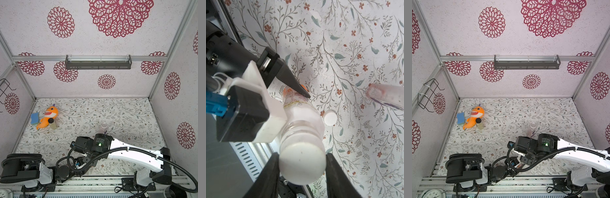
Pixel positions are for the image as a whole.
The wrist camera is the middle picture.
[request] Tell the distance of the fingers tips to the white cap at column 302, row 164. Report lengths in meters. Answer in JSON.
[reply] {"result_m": 0.010}
